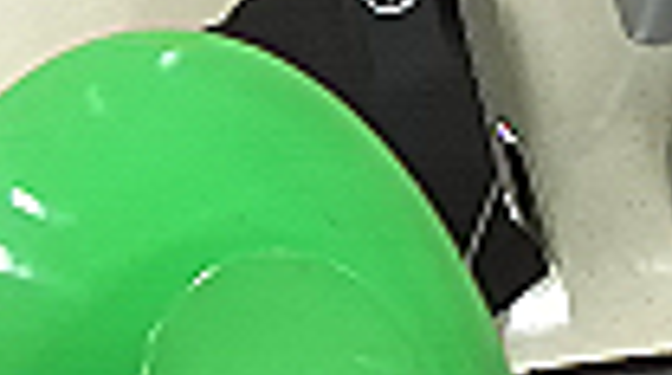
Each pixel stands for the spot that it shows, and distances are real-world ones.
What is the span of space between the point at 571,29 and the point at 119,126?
2.247 ft

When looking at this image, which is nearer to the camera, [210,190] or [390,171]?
[390,171]

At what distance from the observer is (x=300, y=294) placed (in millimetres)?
177

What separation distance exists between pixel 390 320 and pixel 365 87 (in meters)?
0.378

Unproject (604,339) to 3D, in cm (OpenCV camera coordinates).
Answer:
(33.5, 19.0, 70.4)

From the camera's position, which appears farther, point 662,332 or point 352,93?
point 662,332

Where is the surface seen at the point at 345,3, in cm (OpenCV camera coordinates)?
(1.0, -16.7, 53.1)

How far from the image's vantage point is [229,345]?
0.184 m

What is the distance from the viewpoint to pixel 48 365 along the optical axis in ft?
0.625

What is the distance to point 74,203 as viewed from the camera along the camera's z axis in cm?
18.7

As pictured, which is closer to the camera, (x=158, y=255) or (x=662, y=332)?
(x=158, y=255)

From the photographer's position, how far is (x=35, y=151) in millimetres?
183

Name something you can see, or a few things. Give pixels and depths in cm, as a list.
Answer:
- light green bowl (164,294): 19.6 cm

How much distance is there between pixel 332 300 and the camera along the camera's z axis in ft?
0.560

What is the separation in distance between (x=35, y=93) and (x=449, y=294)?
0.451 feet

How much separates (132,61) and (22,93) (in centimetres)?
3.8

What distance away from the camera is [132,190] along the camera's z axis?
0.184 meters

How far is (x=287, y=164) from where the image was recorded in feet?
0.538
